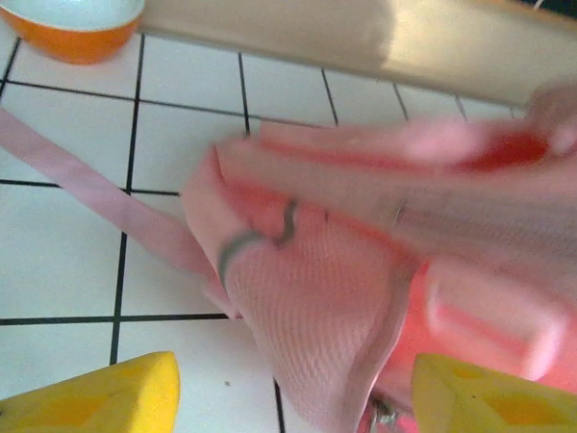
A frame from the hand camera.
How far forward is the loose strap at x=79, y=188, measured from the fingertips along where the gripper points, in meters? Digits only.
0.192
Left of the end effector or right of it, where's the loose strap at x=79, y=188?
left
